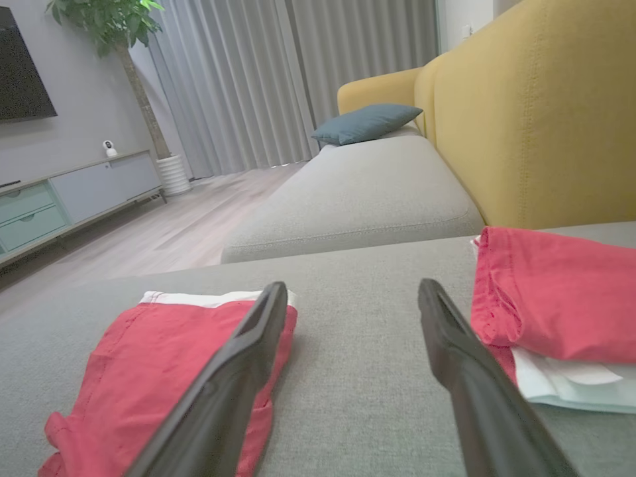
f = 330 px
- What is the true 3D distance from the point at [138, 204] to the garment seen at [142, 365] in centimetres? Round it. Digits only.
= 358
- am i right that the point at [609, 338] is further from camera than the point at [313, 390]
Answer yes or no.
= No
- Based on this photo, what's the distance between the point at [95, 191] and the point at [313, 390] in centimetres? Round it. Digits only.
= 283
- Estimate the distance that separates the point at [14, 173] and the point at [551, 168]. (in centimetres) Round it. Digits only.
= 301
- So how far away from us is the garment seen at [142, 365] in this picture in centimetres? Round it. Digits only.
= 23
- Need depth of the point at [551, 168] from the camera. (in centimetres) Round it. Digits only.
= 46
- Is the point at [59, 122] nearer to the camera than the point at [14, 173], or the other way round?
= point at [14, 173]
- Which is more close to camera, the point at [95, 191] or the point at [138, 204]?
= point at [95, 191]
